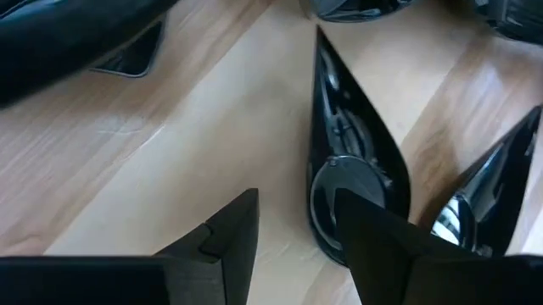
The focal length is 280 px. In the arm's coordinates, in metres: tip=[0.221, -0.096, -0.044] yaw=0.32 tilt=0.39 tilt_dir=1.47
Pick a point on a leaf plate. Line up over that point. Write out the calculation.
Leaf plate: pixel (352, 162)
Spot straight below the gripper: (298, 203)
Error right in the picture ~ 0.022 m
Error up in the picture ~ 0.016 m
Picture right, in the arm's axes = (cos(yaw), sin(yaw)) = (cos(0.32), sin(0.32)) = (0.949, 0.315)
Picture up, in the arm's axes = (-sin(yaw), cos(yaw)) = (-0.315, 0.949)
Move = error right * picture right + error up * picture up = 0.022 * (0.949, 0.315) + 0.016 * (-0.315, 0.949) = (0.016, 0.022) m
Target = tip + move = (0.221, -0.096) + (0.016, 0.022) = (0.237, -0.074) m
Length of the move = sqrt(0.016**2 + 0.022**2) = 0.027 m
Lined up before moving (within 0.02 m)? 0.027 >= 0.02, so no
